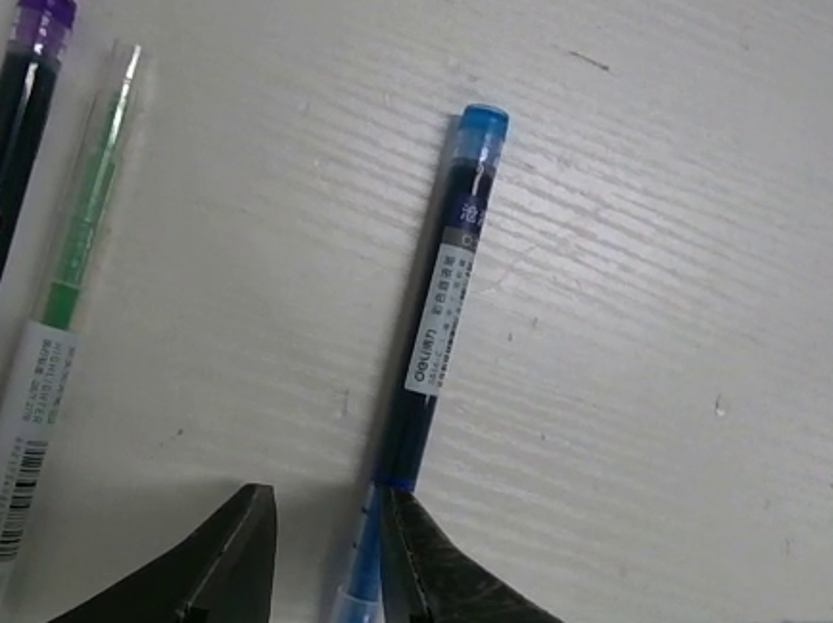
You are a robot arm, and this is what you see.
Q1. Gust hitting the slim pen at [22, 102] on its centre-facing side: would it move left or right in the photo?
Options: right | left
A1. left

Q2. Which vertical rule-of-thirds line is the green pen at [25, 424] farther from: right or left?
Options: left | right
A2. right

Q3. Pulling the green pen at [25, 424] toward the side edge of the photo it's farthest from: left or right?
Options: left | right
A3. right

